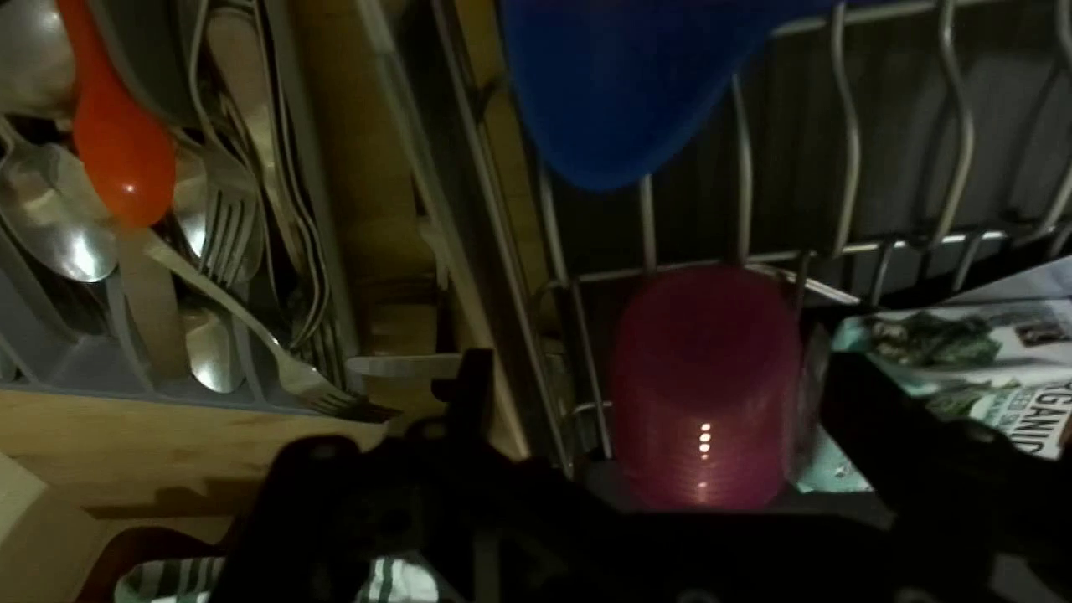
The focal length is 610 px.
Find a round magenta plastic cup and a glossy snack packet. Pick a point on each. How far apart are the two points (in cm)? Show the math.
Round magenta plastic cup: pixel (708, 386), depth ≈ 18.7 cm
Glossy snack packet: pixel (976, 347), depth ≈ 22.0 cm
Offset in the image plane ≈ 10.5 cm
Depth offset = 22.0 − 18.7 = 3.3 cm
Straight-line distance = √(offset in the image plane² + depth offset²) = √(10.5² + 3.3²) = 11.0 cm
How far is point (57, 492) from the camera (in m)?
0.53
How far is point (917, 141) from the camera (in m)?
0.23
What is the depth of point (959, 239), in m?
0.24
